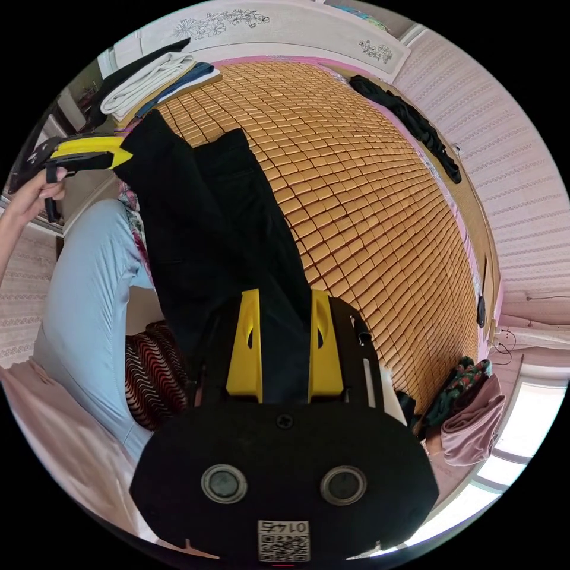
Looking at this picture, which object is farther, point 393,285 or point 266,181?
point 393,285

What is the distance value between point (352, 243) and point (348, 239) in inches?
0.49

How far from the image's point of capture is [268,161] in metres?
0.269

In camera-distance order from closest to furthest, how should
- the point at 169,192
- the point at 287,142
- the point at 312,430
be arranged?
the point at 312,430
the point at 169,192
the point at 287,142

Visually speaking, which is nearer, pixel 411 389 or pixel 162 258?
pixel 162 258

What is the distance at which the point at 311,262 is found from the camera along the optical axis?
28.7cm

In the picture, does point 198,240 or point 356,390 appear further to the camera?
point 198,240

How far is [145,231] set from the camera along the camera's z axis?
0.215m

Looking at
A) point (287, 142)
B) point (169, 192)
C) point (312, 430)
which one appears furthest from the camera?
point (287, 142)

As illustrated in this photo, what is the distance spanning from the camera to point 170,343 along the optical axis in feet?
1.515

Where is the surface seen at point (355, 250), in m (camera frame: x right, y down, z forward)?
(0.140, -0.080, 0.313)

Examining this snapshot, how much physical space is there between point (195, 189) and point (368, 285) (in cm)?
37.2

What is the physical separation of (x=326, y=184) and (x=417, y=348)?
470mm

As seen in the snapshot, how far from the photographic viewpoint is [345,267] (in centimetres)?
30.4

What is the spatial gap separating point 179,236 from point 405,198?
1.830 ft

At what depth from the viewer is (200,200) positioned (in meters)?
0.229

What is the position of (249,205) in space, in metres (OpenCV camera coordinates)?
(-0.062, -0.142, 0.255)

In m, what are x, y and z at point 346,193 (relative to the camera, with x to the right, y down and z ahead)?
(0.130, -0.211, 0.311)

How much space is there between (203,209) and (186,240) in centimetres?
5.7

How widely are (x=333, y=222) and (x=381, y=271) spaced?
0.496ft

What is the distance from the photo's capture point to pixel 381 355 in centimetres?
32.2

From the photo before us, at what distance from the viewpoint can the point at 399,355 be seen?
0.335 metres

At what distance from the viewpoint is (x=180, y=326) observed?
0.749 ft
